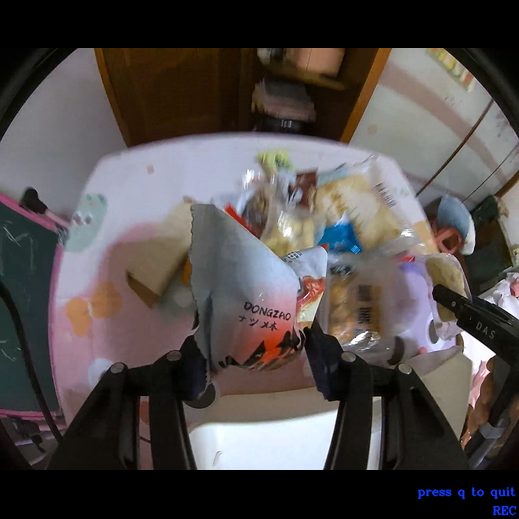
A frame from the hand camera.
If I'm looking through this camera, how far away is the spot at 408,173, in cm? 78.8 cm
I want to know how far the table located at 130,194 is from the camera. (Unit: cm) 24.0 cm
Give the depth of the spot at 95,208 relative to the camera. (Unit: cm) 23.1 cm
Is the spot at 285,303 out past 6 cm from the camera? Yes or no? yes
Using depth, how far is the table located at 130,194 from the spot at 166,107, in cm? 116.1 cm
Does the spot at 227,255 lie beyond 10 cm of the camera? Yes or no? no
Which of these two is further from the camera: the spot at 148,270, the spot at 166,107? the spot at 166,107
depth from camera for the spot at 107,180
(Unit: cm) 25.3 cm
